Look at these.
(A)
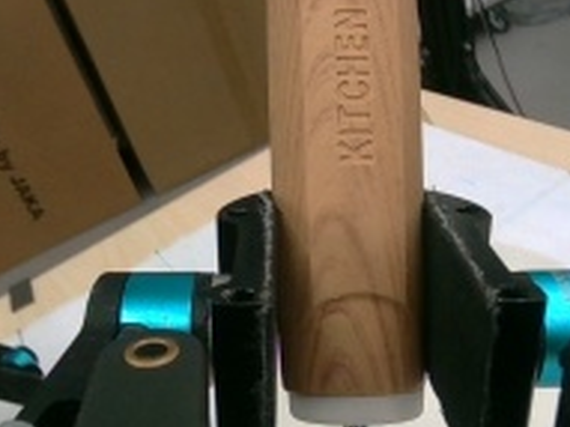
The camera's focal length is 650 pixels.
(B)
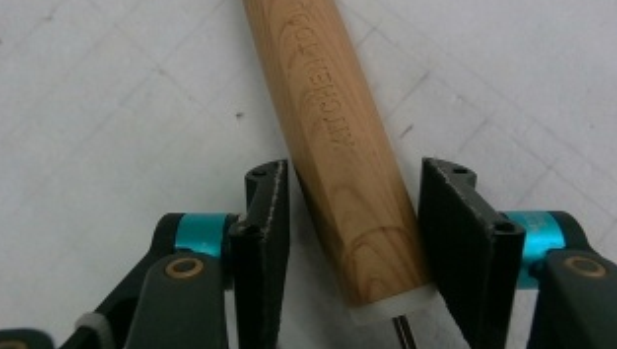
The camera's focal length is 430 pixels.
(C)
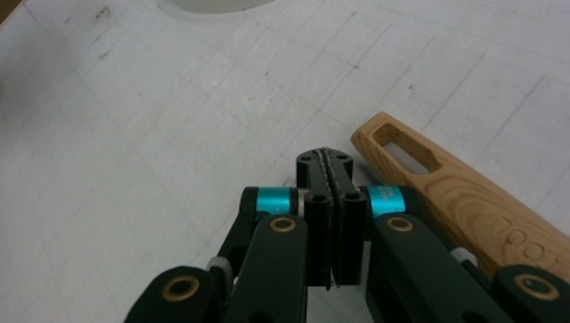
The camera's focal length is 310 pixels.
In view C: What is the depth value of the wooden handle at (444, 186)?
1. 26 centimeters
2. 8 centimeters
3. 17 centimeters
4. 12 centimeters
2.
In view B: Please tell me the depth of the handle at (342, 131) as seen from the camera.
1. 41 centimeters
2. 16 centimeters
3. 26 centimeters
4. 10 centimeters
4.
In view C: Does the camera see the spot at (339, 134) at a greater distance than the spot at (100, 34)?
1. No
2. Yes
1.
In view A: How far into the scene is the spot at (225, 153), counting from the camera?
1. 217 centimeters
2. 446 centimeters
1.
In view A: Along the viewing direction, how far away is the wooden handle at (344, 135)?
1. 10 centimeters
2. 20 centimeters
1.
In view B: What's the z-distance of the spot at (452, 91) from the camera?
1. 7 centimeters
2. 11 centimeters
2.
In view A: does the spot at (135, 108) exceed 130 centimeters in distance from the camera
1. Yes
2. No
1.
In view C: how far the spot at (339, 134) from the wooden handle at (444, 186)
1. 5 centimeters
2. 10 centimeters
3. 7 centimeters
1.
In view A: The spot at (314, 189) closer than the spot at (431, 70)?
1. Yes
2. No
1.
